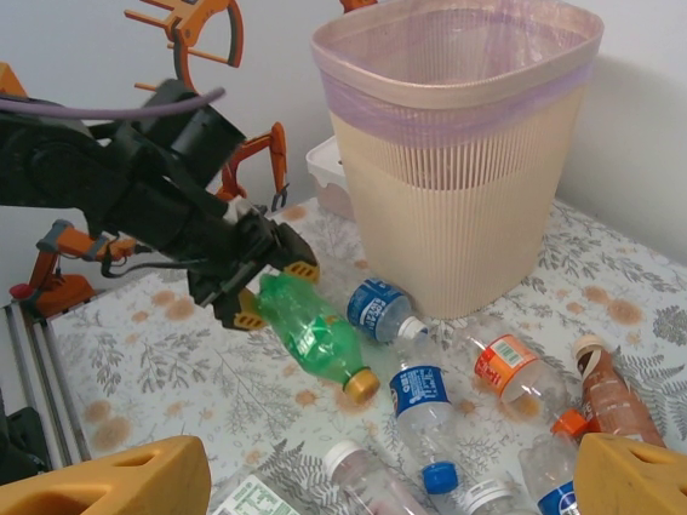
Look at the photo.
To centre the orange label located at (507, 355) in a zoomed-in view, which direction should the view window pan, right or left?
right
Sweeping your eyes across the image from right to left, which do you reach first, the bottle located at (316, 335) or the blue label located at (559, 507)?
the blue label
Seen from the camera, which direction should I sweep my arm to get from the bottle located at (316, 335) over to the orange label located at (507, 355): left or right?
right
